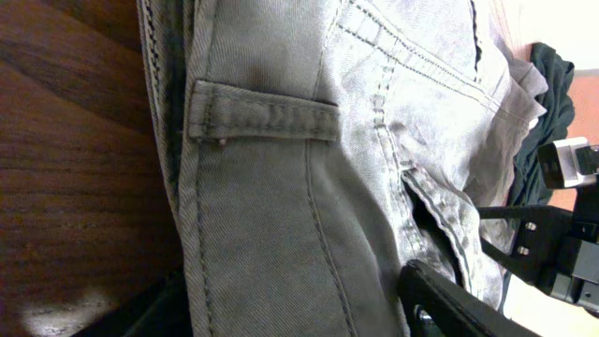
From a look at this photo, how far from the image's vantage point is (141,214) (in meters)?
0.084

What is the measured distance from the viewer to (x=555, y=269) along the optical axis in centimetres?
22.8

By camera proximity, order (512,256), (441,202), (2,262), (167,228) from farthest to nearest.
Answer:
(512,256)
(441,202)
(167,228)
(2,262)

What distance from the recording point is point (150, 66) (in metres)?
0.071

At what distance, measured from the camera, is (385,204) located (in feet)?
0.368

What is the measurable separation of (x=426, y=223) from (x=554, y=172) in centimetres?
21.0

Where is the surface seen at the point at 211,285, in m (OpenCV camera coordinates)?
(-0.020, 0.025, 0.066)

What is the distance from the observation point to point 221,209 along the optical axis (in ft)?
0.237

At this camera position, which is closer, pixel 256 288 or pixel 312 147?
pixel 256 288

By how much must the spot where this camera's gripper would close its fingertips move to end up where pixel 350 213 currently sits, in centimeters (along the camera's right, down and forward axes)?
(1.6, -1.9, 0.2)

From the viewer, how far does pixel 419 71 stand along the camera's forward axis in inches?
6.12

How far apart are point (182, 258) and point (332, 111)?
0.220 feet

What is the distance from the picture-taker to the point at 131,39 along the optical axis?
0.076 meters

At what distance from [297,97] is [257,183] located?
28mm

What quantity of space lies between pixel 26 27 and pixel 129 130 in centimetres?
2.8

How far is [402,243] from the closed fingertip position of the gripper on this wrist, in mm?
42

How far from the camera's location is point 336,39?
0.100 m

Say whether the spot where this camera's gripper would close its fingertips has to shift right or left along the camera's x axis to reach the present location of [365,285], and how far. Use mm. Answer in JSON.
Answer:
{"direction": "right", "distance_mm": 19}

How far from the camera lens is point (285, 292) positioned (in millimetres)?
72

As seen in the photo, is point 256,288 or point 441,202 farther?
point 441,202

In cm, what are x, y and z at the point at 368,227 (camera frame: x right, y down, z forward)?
(2.2, 2.0, 10.3)

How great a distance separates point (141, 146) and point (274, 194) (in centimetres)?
3.8

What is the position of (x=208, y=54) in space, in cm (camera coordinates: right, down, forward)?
(-2.1, -2.6, 6.8)

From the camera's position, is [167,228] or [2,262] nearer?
[2,262]

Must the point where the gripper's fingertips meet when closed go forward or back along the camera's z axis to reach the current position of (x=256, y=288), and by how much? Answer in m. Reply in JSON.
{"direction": "back", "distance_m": 0.026}

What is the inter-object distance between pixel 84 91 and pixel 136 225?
0.120 feet

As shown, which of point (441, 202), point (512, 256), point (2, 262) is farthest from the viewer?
point (512, 256)
